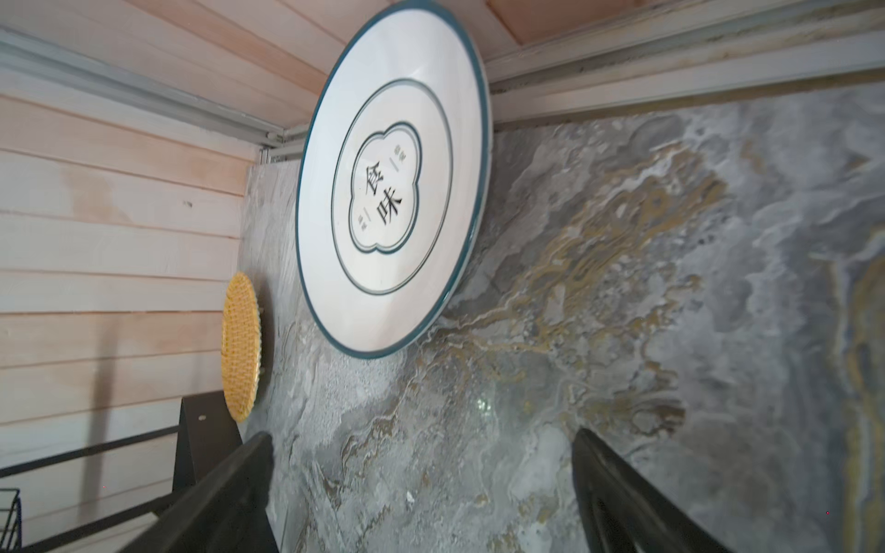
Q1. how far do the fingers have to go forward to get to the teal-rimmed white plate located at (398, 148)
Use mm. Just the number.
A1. 153

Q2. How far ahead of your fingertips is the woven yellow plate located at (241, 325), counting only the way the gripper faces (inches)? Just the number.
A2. 11.1

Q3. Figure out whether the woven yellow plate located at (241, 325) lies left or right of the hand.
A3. left

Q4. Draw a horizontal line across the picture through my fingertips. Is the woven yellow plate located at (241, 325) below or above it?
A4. above

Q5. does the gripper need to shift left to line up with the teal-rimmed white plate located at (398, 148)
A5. yep

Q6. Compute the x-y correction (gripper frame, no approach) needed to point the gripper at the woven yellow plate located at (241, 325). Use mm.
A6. 236 left, then 160 down

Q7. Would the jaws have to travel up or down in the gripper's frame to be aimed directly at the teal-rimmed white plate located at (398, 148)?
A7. up

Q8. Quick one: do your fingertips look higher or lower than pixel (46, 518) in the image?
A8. higher

